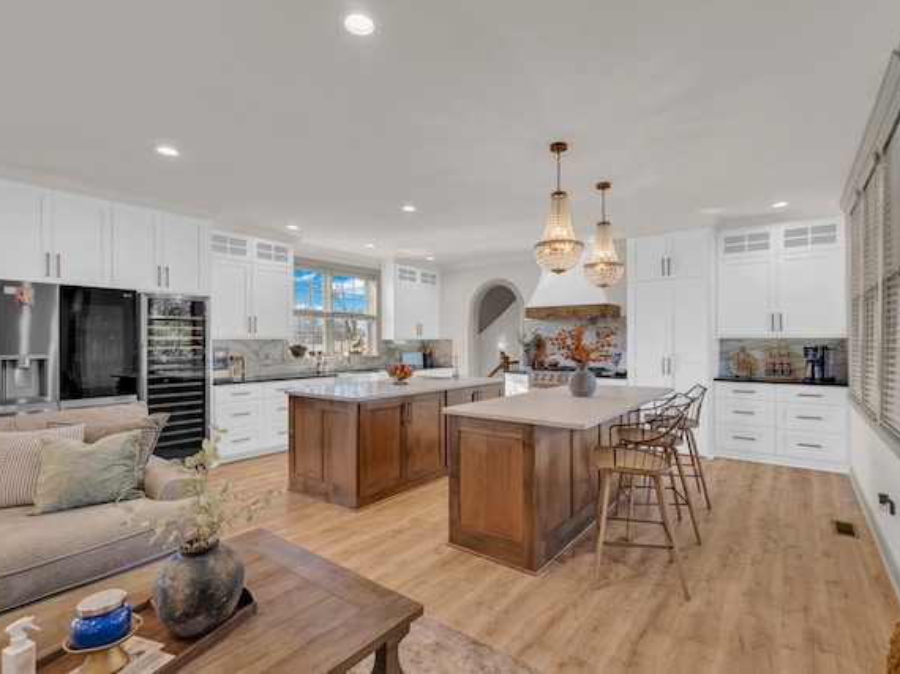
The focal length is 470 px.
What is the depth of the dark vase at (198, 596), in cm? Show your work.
Opposite edges: (200, 547), (199, 637)
Real size ≈ 24.3 cm
Apparent size = √((200 − 199)² + (637 − 547)²) = 90 px
Distance = focal length × real size ÷ apparent size = 470 × 24.3 ÷ 90 = 126.9 cm
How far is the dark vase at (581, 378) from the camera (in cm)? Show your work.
Opposite edges: (582, 362), (582, 397)
Real size ≈ 27.4 cm
Apparent size = 397 − 362 = 35 px
Distance = focal length × real size ÷ apparent size = 470 × 27.4 ÷ 35 = 367.9 cm
